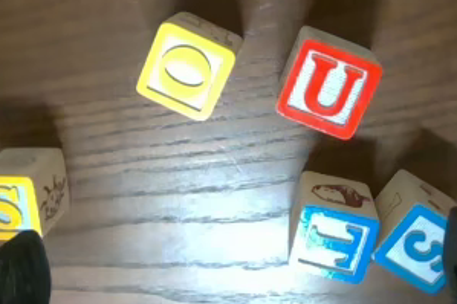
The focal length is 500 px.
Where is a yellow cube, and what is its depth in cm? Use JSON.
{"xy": [190, 61], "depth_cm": 18.0}
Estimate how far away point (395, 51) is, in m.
0.201
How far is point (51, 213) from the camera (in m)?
0.218
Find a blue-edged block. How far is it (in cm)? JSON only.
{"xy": [407, 255], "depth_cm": 19.0}
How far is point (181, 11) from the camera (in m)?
0.207
